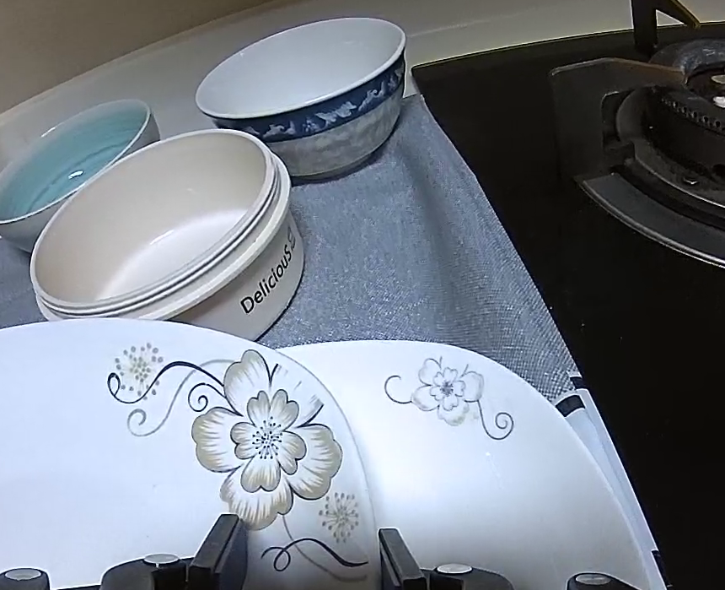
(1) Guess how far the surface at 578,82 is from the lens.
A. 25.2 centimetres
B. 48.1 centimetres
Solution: A. 25.2 centimetres
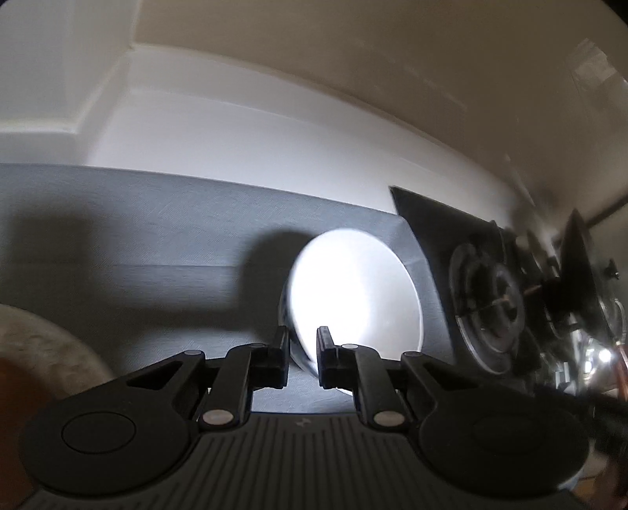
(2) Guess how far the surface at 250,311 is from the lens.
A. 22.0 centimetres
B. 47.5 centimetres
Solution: A. 22.0 centimetres
